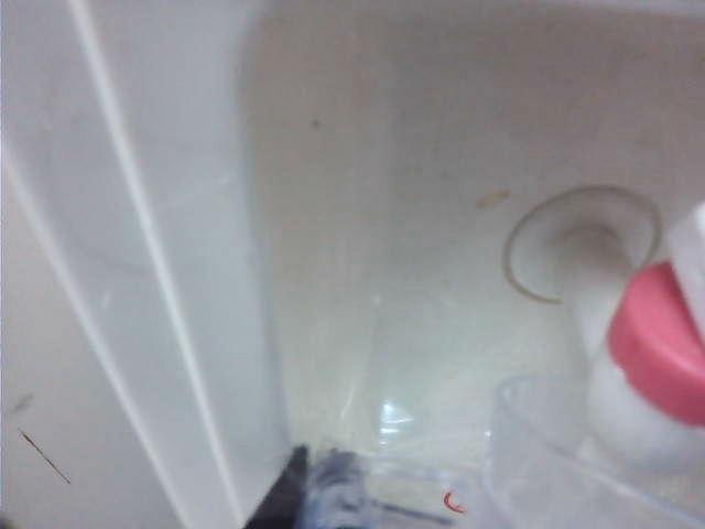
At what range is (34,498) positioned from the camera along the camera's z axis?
21.3 cm

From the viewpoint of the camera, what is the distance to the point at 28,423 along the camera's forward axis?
197 millimetres

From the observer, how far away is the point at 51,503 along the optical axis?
21.5 cm

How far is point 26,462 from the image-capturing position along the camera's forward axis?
0.20 m

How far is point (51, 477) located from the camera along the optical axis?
20.9 cm

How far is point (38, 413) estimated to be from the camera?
7.69 inches

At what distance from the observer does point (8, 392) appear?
0.19 metres

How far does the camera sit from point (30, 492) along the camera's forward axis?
210 mm
